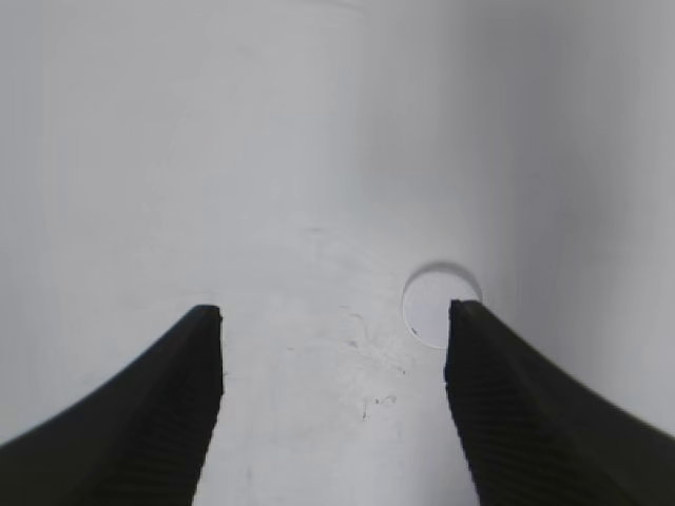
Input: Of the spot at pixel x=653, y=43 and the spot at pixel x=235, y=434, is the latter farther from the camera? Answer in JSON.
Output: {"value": true}
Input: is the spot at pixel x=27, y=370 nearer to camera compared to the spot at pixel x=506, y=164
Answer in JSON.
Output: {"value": false}
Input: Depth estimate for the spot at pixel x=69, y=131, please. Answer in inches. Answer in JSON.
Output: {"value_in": 11.4}
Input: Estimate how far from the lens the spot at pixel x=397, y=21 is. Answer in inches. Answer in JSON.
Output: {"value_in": 9.8}
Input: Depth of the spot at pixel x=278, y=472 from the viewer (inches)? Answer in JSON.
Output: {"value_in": 11.1}
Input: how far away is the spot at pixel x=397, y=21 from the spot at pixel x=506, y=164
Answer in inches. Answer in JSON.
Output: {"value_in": 3.4}
